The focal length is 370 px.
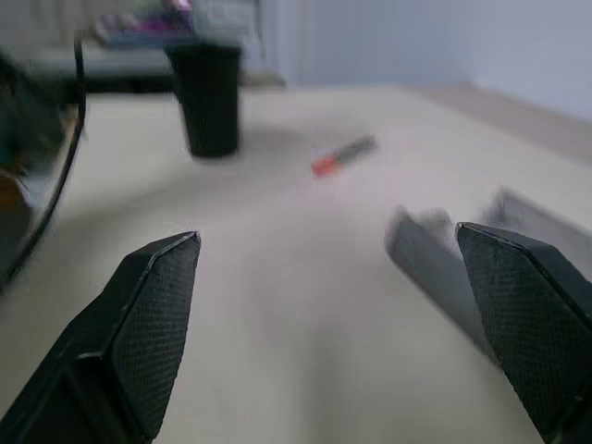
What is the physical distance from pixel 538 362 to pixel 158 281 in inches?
2.94

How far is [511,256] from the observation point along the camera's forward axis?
0.251 feet

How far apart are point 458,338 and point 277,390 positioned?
0.105 m

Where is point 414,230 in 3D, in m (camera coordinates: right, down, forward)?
(0.080, 0.006, 0.235)

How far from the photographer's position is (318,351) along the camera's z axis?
7.47 inches

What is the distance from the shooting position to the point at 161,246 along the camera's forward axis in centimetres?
7.9

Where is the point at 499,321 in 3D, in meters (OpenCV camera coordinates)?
(0.046, 0.022, 0.080)

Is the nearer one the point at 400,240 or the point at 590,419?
the point at 590,419

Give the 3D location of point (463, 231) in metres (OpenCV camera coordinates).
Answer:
(0.047, 0.003, 0.098)

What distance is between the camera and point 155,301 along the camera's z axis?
0.071m

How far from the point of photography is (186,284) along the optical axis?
0.089 meters

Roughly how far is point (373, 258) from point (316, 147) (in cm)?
20.5

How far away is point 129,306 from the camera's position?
6.2 cm

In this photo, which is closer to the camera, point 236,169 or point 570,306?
point 570,306

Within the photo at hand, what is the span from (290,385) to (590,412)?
0.435 ft

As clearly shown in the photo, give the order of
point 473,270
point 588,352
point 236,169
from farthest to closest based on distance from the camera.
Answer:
1. point 236,169
2. point 473,270
3. point 588,352

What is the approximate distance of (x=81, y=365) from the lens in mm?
54

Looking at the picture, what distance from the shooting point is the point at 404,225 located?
0.243m

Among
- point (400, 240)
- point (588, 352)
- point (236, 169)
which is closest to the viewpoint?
point (588, 352)

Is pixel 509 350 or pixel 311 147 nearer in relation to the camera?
pixel 509 350

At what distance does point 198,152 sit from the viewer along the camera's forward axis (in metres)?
0.396
